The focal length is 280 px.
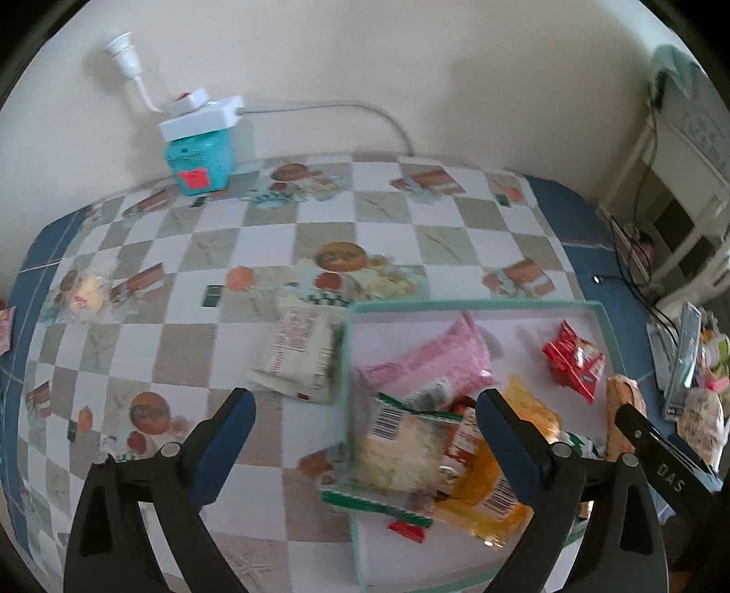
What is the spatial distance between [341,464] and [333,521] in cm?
4.7

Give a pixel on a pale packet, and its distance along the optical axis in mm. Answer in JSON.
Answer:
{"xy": [301, 351], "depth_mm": 210}

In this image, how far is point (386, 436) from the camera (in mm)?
159

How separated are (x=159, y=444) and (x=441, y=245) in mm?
347

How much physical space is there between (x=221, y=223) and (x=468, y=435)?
1.112 ft

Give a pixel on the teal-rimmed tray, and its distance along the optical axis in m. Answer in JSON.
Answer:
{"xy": [475, 304], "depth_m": 0.233}

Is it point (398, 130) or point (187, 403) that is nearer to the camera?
point (187, 403)

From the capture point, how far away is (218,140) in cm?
27.8

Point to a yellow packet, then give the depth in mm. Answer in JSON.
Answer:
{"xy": [497, 497], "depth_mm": 125}

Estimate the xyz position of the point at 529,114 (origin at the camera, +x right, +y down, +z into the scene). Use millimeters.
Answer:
(267, -322, 309)

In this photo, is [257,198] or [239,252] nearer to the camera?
[239,252]

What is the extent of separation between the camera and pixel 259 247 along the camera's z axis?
28.1cm

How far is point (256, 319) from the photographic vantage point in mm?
240

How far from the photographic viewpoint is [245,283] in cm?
25.8

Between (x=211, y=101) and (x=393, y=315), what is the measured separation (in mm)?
349

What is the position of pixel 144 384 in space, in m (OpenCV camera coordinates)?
(-0.207, 0.067, 0.200)

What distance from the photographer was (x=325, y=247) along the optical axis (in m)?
0.286

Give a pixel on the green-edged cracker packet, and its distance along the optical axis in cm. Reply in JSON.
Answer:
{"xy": [402, 452], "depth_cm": 15.2}

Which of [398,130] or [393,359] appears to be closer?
[393,359]

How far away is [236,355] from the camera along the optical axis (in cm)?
22.3

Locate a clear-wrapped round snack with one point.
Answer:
[87,292]

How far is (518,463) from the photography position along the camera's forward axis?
0.229 ft
